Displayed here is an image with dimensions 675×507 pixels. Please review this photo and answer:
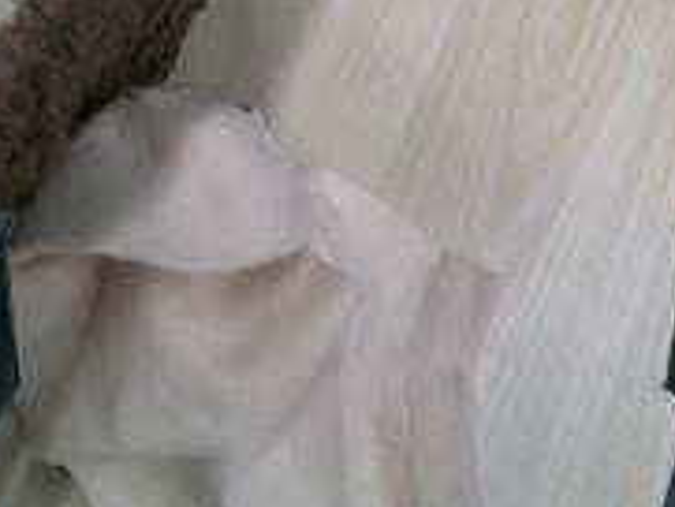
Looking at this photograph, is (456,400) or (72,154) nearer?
(72,154)

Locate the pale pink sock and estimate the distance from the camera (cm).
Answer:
[240,367], 16.5 cm

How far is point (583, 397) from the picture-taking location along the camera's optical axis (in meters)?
0.23

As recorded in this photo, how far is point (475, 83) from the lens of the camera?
244 mm

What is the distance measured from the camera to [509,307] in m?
0.23

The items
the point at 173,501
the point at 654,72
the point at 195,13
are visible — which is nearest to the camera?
the point at 173,501

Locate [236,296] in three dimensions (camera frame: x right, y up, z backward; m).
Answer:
(-0.021, -0.008, -0.163)

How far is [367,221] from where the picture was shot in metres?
0.22

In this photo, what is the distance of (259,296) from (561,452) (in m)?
0.11

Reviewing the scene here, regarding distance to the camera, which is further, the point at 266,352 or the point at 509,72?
the point at 509,72

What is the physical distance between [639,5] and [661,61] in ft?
0.07

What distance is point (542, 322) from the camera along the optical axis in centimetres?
23.3

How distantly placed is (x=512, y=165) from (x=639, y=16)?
7.5 centimetres

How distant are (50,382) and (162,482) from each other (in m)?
0.04

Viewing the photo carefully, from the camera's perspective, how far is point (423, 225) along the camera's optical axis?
0.751 ft

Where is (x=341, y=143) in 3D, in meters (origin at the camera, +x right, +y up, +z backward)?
(0.001, 0.031, -0.227)

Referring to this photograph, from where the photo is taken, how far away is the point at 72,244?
139mm

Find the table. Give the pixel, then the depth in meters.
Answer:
(516,31), 0.253 meters

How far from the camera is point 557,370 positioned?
9.11 inches
